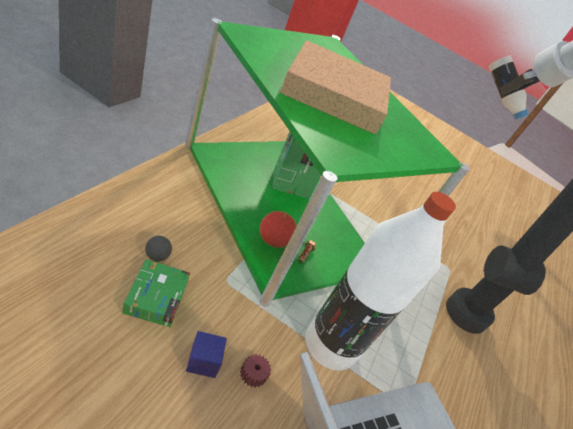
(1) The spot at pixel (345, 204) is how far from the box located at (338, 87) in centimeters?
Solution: 36.4
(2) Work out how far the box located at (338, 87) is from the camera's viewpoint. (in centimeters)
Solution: 61.9
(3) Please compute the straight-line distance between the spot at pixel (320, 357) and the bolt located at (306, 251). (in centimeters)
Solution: 19.1
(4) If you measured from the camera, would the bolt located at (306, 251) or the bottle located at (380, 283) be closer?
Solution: bottle
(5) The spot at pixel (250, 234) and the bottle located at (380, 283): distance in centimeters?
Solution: 30.9
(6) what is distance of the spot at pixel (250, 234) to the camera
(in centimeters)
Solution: 77.1
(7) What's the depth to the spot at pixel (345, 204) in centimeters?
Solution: 94.4
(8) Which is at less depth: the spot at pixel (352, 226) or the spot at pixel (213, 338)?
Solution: spot at pixel (213, 338)
